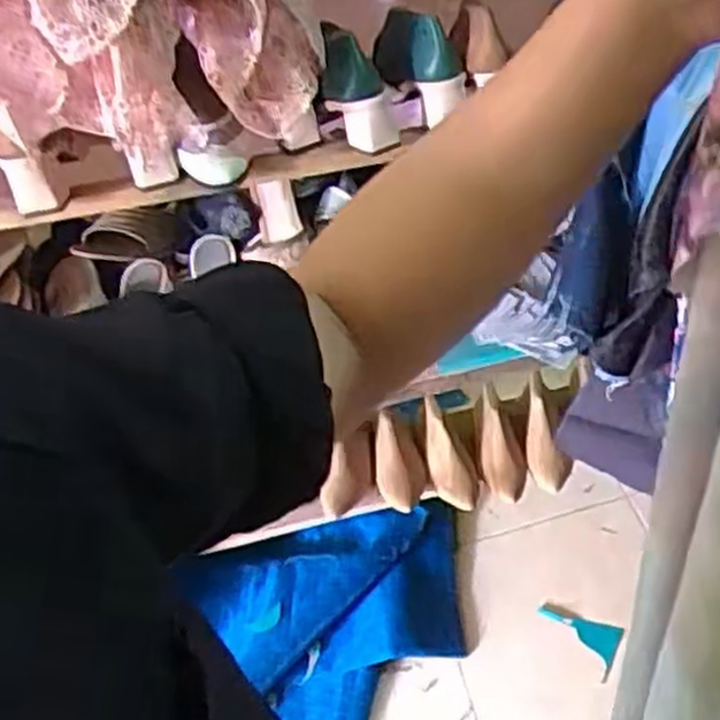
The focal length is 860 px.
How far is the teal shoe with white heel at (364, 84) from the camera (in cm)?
94.5
